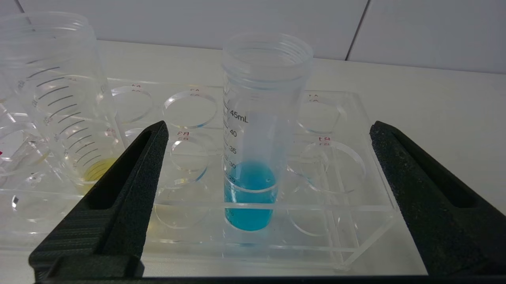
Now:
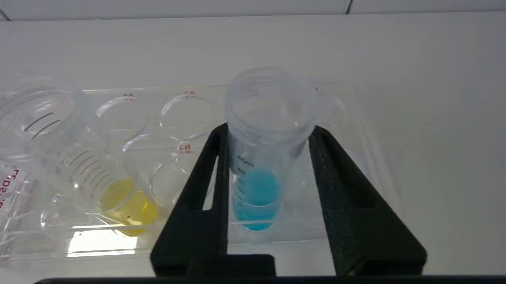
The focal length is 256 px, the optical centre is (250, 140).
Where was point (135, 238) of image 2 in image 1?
hidden
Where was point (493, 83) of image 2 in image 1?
out of view
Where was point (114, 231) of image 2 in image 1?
hidden
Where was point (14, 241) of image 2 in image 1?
out of view
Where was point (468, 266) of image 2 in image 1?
out of view
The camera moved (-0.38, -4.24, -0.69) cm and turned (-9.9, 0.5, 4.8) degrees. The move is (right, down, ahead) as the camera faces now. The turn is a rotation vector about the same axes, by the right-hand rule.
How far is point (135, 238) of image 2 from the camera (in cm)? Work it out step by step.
Match in image 1: hidden, so can't triangulate
Depth by eye ≈ 18.1 cm
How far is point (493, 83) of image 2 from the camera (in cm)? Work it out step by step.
Match in image 1: out of view, so can't triangulate
Depth by eye ≈ 26.7 cm
